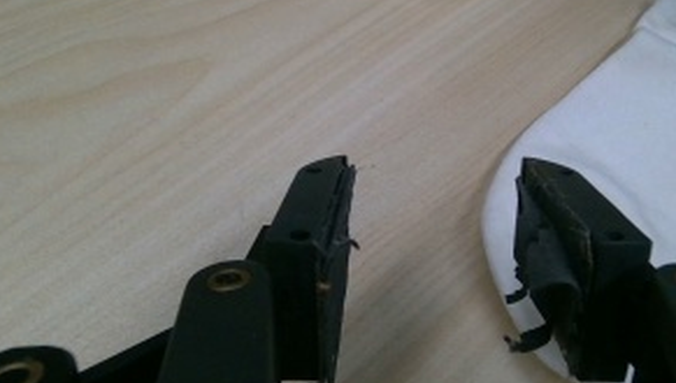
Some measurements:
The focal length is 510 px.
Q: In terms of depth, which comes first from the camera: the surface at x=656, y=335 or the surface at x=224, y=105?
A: The surface at x=656, y=335.
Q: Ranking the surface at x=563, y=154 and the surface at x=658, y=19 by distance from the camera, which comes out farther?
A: The surface at x=658, y=19.
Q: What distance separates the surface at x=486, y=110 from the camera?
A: 16.1 cm.
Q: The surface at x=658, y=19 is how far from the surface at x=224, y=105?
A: 16.3 cm.
